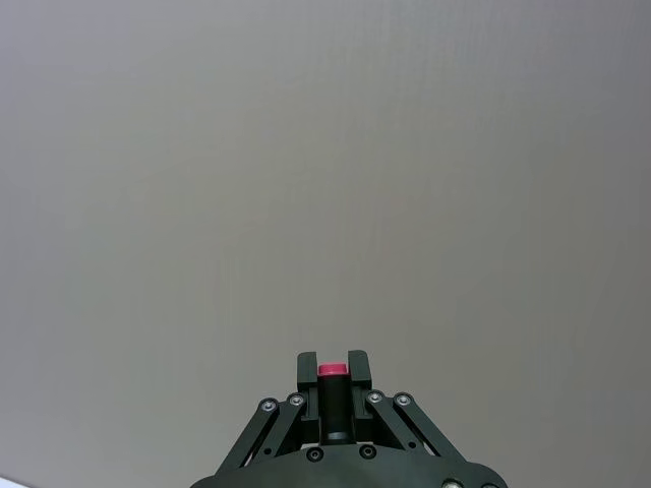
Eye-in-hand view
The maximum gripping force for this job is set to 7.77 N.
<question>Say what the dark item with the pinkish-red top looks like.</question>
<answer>It looks like a small black cylinder with a pinkish-red cap or end.</answer>
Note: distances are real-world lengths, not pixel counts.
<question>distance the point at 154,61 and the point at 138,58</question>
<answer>approx. 1.2cm</answer>
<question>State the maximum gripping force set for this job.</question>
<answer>7.77 N</answer>
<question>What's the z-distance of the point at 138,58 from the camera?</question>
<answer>approx. 26.7cm</answer>
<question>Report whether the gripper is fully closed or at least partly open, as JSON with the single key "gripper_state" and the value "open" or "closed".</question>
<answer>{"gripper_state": "open"}</answer>
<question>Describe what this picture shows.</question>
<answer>A dark robotic gripper at the bottom of the view has a black item with a pinkish-red end between its fingers, in front of a plain grey surface.</answer>
